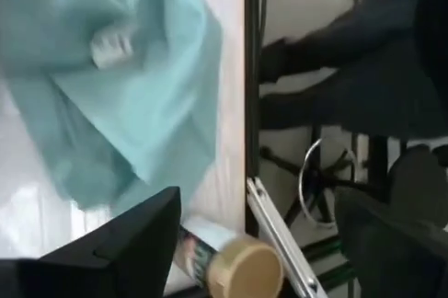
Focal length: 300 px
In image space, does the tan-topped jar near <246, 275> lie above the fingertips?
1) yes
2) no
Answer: 2) no
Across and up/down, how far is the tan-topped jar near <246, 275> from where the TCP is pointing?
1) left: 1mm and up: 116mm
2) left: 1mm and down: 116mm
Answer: 2) left: 1mm and down: 116mm
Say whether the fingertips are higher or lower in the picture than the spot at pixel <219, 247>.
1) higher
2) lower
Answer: 1) higher
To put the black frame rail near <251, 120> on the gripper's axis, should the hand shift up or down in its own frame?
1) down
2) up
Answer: 1) down
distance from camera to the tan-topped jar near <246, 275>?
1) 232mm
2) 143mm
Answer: 1) 232mm
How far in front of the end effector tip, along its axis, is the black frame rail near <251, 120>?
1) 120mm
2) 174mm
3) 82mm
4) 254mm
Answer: 4) 254mm
